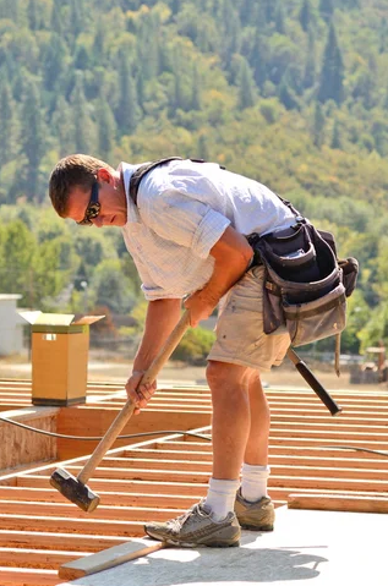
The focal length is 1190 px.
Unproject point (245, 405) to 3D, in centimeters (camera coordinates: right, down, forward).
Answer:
(14, 31, 334)

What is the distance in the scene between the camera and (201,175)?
328 centimetres

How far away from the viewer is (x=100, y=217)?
3.33 m

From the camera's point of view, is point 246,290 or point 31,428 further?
point 31,428

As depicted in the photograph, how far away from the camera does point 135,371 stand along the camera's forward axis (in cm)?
354

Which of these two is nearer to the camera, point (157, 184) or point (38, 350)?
point (157, 184)

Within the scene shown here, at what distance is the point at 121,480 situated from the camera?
4483 millimetres

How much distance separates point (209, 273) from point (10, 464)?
2.62m

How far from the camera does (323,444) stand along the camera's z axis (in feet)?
17.9

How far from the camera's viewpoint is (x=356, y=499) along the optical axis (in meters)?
3.99

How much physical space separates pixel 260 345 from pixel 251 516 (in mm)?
555

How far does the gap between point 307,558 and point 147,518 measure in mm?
724

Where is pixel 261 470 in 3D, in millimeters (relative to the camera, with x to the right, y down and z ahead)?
(201, 531, 3587)

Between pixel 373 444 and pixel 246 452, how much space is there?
2.01 m

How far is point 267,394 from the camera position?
7.23m

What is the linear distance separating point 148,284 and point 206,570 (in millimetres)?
941

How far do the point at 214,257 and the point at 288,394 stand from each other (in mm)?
4077

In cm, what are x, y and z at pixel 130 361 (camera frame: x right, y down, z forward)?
(-383, 413, 7201)

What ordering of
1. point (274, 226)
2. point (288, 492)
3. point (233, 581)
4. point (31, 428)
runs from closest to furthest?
1. point (233, 581)
2. point (274, 226)
3. point (288, 492)
4. point (31, 428)

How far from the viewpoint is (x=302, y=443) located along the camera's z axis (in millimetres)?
5444

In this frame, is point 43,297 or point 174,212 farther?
point 43,297

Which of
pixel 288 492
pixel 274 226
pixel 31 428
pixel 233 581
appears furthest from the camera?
pixel 31 428

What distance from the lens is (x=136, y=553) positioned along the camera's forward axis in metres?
3.17
